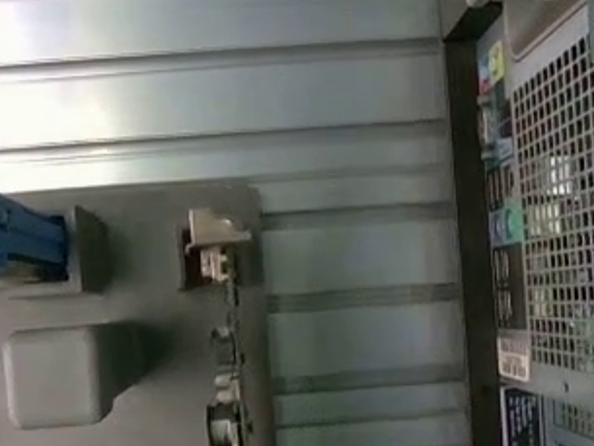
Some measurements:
Looking at the spot at pixel x=591, y=226 and the spot at pixel x=285, y=217, what sits nearer the lens is the spot at pixel x=591, y=226.
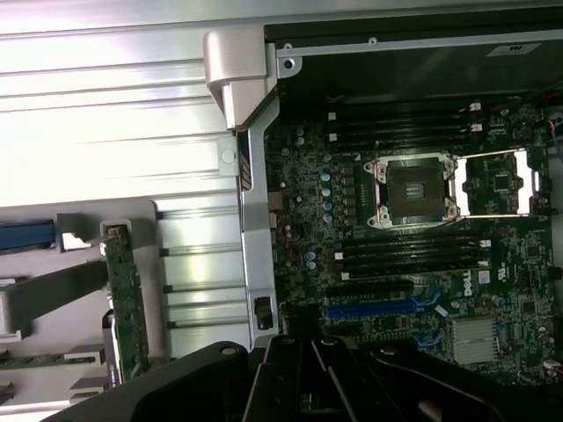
Looking at the spot at pixel x=196, y=12 and the spot at pixel x=215, y=349, what sits nearer the lens is the spot at pixel x=215, y=349.
